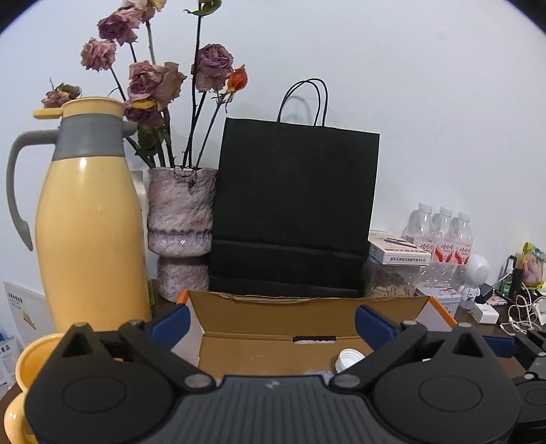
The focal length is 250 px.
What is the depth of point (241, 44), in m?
0.405
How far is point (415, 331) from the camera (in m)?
0.083
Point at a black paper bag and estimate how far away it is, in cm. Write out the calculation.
Pixel: (294, 198)
Endpoints: (216, 191), (372, 207)
Apparent size = sqrt((372 - 216)^2 + (207 - 191)^2) = 157 px
True size ≈ 24.9 cm
Depth = focal length * true size / apparent size = 250 * 24.9 / 157 = 39.6 cm
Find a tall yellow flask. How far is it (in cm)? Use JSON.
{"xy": [89, 248], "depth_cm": 19.4}
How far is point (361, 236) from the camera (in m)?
0.392
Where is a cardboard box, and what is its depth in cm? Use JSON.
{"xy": [235, 335], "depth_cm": 30.4}
